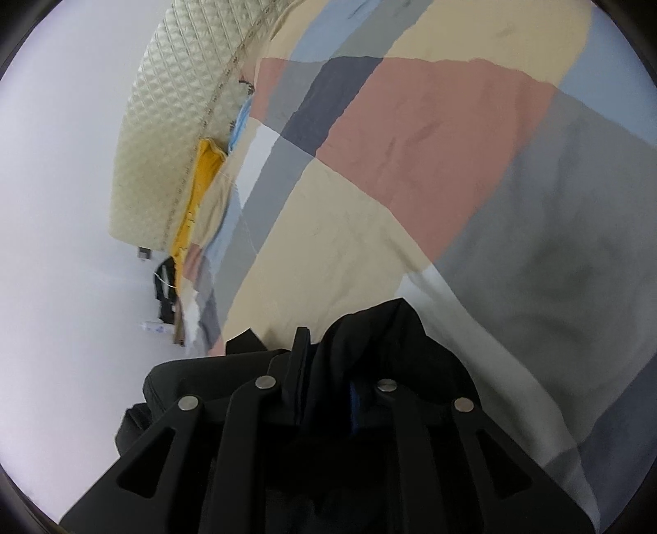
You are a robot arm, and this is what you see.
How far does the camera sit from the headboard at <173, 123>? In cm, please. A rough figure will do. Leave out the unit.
71

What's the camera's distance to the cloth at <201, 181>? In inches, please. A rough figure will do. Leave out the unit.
29

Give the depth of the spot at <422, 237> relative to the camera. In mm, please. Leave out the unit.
176

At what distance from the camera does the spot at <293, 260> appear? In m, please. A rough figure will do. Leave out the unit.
0.32

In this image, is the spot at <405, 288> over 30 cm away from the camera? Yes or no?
No.

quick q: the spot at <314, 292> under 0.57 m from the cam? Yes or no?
Yes.

